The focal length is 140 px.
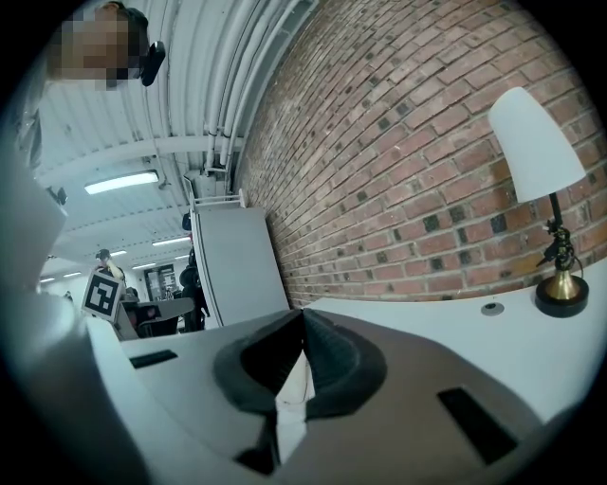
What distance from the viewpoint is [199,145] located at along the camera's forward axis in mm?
1431

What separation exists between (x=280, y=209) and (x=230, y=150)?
1.183 metres

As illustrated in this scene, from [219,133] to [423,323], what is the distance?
6.884ft

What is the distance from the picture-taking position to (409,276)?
1.287 feet

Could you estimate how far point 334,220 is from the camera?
621 mm

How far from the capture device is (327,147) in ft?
1.838

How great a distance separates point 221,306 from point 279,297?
402mm

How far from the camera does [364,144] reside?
0.427m

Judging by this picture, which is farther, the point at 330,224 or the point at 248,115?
the point at 248,115

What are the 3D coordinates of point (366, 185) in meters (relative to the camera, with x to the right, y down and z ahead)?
(0.224, -0.201, 0.467)

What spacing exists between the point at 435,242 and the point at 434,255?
39 mm

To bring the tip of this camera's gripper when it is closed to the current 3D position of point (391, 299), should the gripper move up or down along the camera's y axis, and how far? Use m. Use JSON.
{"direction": "down", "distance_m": 0.160}

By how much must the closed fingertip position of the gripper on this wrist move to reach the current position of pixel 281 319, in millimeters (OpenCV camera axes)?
(-8, -1, -19)

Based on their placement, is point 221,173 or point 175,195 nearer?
point 221,173

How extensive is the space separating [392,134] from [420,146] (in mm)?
101

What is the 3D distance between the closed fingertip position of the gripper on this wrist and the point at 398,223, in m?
0.438

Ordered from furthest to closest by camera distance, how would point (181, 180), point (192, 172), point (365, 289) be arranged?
point (181, 180) → point (192, 172) → point (365, 289)

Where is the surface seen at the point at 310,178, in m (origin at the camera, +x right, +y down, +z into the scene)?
(0.035, -0.321, 0.693)

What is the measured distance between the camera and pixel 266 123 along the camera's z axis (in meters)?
0.963

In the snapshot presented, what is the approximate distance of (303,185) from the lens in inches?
29.30

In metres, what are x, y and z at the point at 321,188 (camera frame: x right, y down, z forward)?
(0.085, -0.250, 0.642)

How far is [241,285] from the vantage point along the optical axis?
0.887m

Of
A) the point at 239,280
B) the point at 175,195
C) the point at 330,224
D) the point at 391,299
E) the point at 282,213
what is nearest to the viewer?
the point at 391,299

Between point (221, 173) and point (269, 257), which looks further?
point (221, 173)

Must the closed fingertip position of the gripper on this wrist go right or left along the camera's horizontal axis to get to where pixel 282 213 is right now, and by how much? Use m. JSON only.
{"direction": "left", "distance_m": 0.147}

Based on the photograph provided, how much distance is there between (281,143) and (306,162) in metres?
0.336

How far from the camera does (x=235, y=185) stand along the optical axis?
213.0cm
